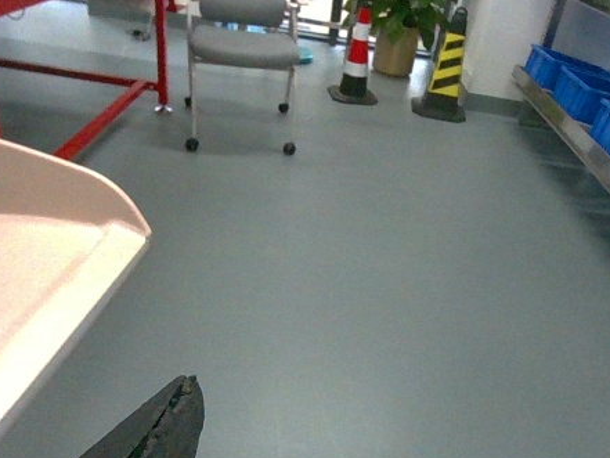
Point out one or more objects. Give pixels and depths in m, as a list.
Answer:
- tray lip [58, 313]: 0.247 m

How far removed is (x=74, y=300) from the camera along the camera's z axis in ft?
0.829

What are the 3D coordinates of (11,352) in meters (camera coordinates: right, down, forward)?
(-0.115, 0.049, 0.230)

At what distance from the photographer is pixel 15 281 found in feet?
0.905

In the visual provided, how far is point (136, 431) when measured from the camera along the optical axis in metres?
0.082

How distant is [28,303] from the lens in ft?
0.867

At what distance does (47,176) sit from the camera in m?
0.303

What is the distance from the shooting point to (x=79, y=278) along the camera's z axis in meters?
0.264

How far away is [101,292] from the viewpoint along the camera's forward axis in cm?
26.0

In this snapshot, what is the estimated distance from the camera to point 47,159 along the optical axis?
30.3 centimetres

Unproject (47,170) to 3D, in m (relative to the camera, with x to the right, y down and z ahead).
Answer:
(-0.131, -0.029, 0.303)
